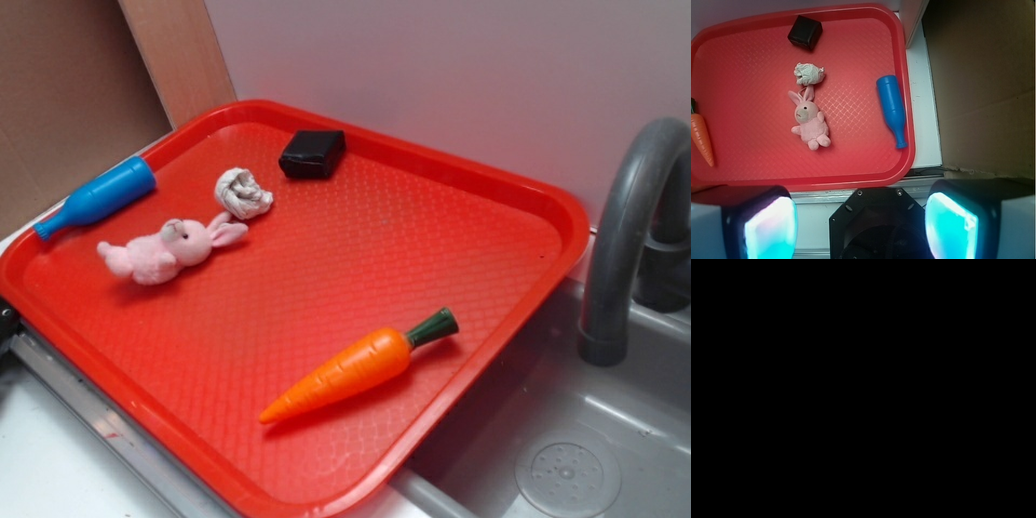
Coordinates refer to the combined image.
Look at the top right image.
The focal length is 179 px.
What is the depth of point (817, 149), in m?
0.282
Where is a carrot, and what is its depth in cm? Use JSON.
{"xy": [700, 137], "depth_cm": 26.8}
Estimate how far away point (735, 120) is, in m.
0.289
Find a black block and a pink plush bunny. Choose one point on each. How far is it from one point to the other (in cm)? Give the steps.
Black block: pixel (805, 33), depth ≈ 28.0 cm
Pink plush bunny: pixel (809, 121), depth ≈ 25.4 cm
Gap across the image ≈ 14.5 cm
Depth gap = 28.0 - 25.4 = 2.6 cm
Straight-line distance = √(gap across the image² + depth gap²) = √(14.5² + 2.6²) = 14.7 cm
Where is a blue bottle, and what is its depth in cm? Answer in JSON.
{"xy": [892, 108], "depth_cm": 25.7}
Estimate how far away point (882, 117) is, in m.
0.284
